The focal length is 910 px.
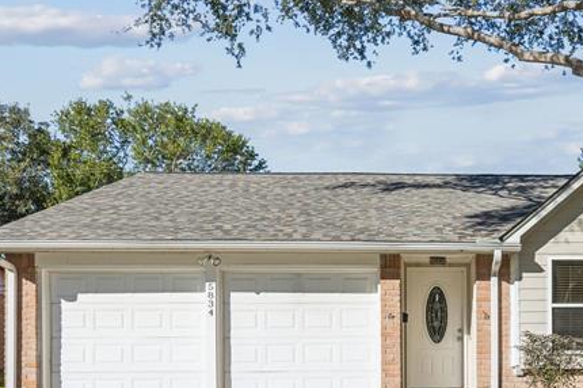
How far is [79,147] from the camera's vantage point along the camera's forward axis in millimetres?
37358

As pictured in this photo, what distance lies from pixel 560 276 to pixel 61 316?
7.98m

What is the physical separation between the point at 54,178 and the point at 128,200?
20.7 metres

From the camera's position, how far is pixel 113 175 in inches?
1469

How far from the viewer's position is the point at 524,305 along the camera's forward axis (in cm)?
1396

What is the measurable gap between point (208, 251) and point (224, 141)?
2450 centimetres

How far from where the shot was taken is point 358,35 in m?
14.9

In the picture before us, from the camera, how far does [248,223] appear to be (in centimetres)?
1544

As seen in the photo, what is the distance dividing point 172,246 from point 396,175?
634 cm

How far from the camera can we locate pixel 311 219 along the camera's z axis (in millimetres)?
15593

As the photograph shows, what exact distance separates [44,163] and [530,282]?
94.3 ft

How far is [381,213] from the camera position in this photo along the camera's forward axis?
15829 mm

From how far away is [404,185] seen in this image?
18.3 metres

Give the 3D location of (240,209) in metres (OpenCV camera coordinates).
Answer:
(-0.85, 0.29, 16.43)

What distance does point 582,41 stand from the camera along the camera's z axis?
48.7 ft

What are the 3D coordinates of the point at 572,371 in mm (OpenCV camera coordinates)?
(4307, 2727, 13482)

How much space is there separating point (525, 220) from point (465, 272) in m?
2.35

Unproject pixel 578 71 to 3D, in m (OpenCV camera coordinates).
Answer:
(3.64, -1.58, 11.30)

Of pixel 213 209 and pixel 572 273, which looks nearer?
pixel 572 273
